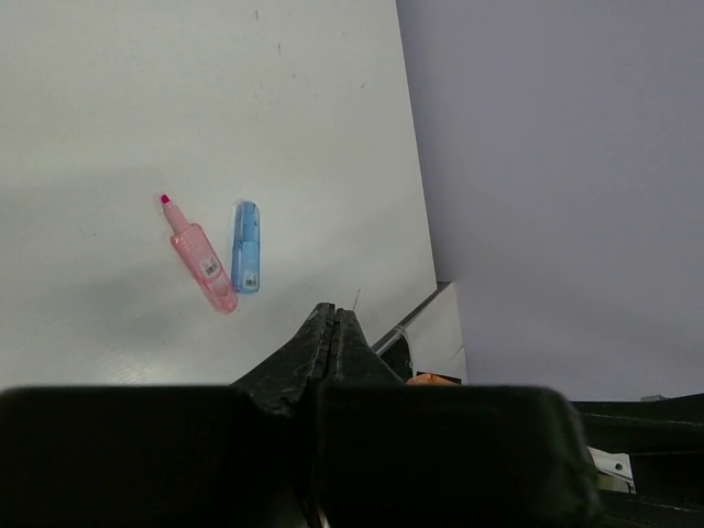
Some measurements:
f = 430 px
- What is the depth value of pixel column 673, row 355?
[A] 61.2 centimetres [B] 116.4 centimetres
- A
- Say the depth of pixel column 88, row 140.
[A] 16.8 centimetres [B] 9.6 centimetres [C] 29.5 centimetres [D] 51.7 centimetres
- C
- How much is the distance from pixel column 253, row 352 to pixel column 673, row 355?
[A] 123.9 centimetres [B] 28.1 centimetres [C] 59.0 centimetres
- C
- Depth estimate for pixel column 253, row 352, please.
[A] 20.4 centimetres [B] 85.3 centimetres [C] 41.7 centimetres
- C
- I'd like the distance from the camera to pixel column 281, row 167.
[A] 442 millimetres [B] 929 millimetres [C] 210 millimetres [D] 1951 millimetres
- A
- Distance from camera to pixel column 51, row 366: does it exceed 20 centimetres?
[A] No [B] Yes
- B
